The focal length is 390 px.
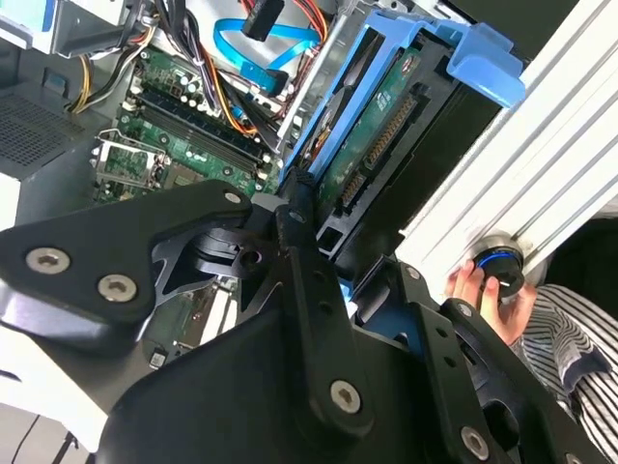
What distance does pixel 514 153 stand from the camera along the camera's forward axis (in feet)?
1.392

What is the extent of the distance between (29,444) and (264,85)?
5.067 feet

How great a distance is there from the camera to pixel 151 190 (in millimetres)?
446

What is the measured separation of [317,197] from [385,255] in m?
0.035

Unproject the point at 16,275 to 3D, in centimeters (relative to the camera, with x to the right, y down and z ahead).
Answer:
(-4.6, 0.7, 6.0)

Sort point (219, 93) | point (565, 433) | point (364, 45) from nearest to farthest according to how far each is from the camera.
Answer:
point (565, 433), point (364, 45), point (219, 93)

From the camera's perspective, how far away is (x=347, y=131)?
0.144 metres

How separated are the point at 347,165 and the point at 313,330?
7.1 centimetres

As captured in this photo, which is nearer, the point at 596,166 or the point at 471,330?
the point at 471,330

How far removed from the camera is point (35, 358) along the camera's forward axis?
6.2 centimetres

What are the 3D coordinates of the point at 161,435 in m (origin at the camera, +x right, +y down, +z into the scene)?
(-0.020, 0.028, 0.052)

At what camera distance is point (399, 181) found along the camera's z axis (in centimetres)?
12.1

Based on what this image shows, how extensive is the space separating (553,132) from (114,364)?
1.559ft

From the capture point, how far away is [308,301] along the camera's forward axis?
8.1 cm

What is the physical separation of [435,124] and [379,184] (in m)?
0.024

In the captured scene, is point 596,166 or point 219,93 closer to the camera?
point 219,93

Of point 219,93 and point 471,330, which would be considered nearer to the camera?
point 471,330

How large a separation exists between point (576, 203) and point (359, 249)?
17.46 inches

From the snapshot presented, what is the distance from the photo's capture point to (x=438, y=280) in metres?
0.525

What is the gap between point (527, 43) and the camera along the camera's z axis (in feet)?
0.684

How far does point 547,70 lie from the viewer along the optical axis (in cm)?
37.7

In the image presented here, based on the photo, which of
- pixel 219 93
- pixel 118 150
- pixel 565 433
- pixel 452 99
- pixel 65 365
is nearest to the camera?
pixel 65 365

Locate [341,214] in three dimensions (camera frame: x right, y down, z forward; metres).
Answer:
(0.011, -0.005, 0.127)
